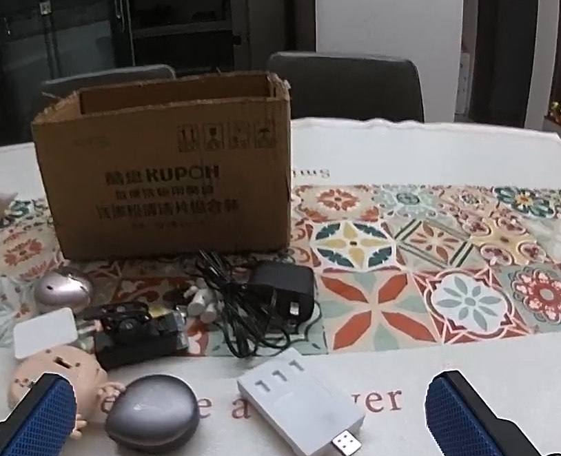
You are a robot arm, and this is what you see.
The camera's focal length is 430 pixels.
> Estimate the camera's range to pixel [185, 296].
Approx. 0.332 m
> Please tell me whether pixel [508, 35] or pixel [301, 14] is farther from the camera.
Pixel [508, 35]
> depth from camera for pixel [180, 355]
Approx. 0.297 m
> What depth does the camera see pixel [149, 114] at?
Approx. 0.325 m
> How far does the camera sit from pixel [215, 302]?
Approx. 0.328 m
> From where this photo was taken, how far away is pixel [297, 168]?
Approx. 0.596 m
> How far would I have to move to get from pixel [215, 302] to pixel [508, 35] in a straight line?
Approx. 3.485 m
